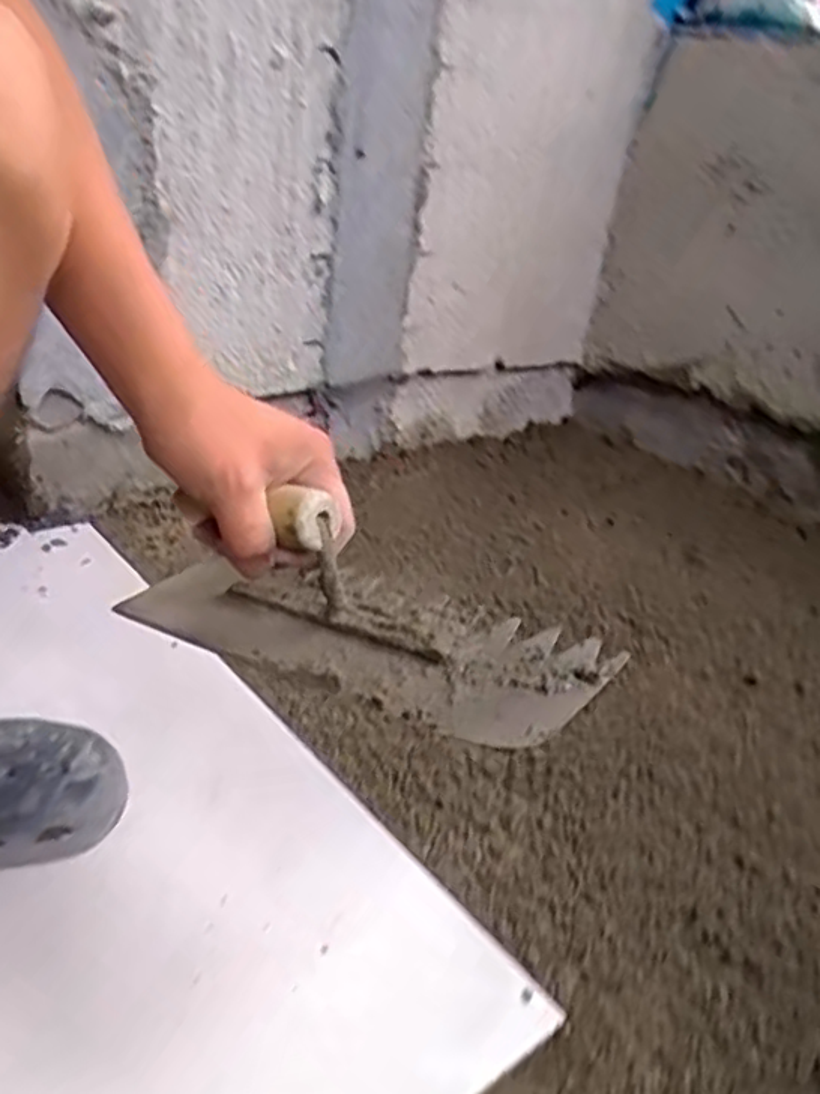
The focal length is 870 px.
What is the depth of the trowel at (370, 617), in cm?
42.7
